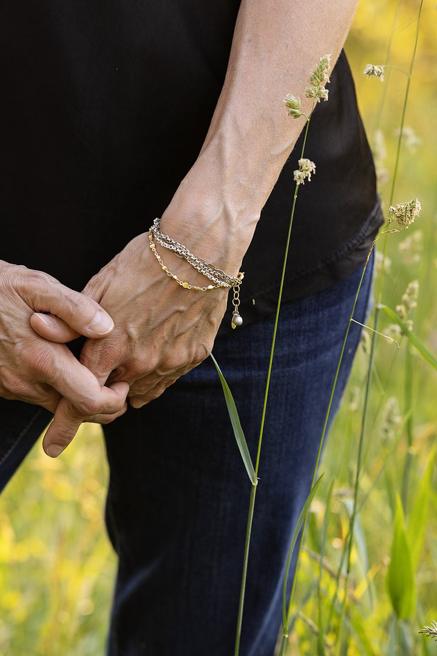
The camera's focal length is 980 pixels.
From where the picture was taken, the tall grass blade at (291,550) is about 63.4 cm away.
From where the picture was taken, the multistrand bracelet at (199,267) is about 62.4 cm away.
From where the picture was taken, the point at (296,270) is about 71.2 cm away.
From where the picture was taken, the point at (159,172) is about 68.8 cm away.
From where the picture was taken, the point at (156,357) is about 65.4 cm away.
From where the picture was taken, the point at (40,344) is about 64.7 cm away.
